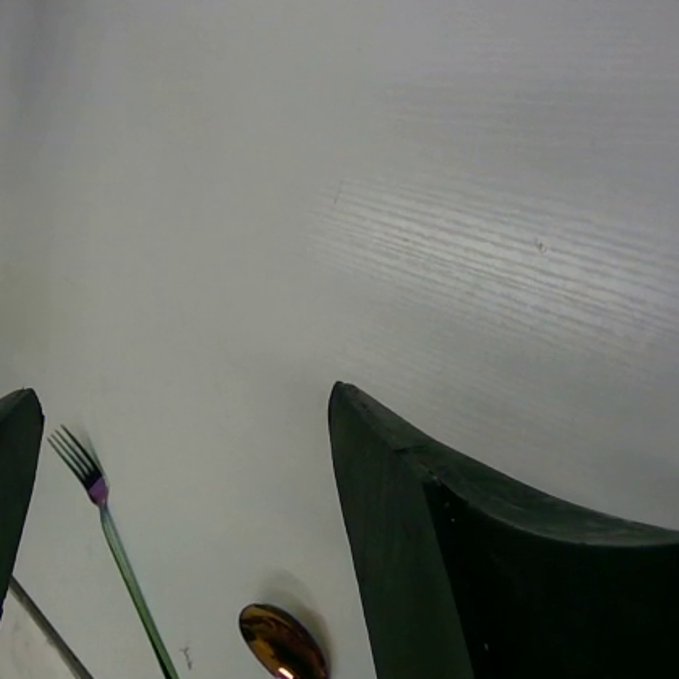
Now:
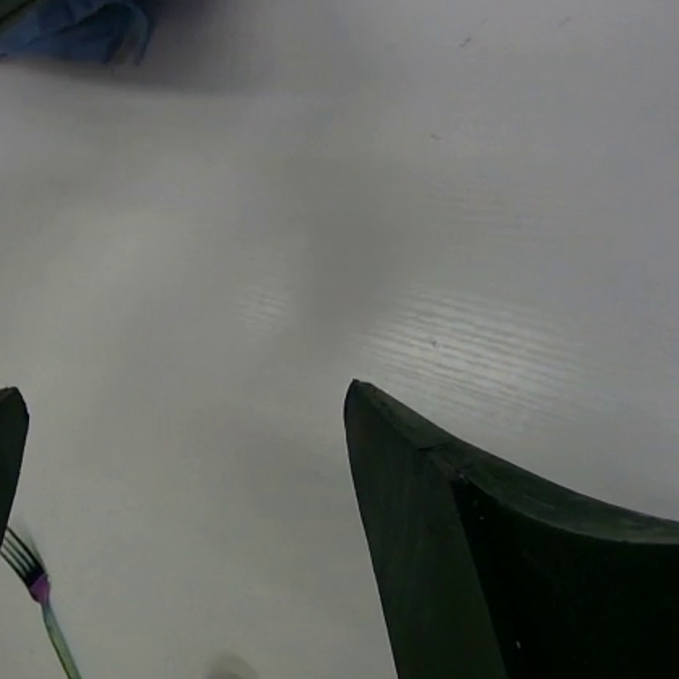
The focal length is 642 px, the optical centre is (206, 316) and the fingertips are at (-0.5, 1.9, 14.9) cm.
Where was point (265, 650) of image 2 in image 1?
[320, 572]
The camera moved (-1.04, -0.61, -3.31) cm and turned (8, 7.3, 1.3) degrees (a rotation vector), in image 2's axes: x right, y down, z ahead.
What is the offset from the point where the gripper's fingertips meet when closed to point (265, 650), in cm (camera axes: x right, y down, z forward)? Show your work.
Match in image 1: (320, 572)
Lens distortion: small, but the shift is too small to rely on once the turn is undone
Depth ≈ 33.1 cm
Right of the camera ≈ 3.1 cm
Down from the camera ≈ 17.4 cm
Offset = (right, down, depth) - fingertips = (3.1, 17.4, 33.1) - (-0.5, 1.9, 14.9) = (3.6, 15.5, 18.2) cm
Would the fingertips close on that exact spot? no
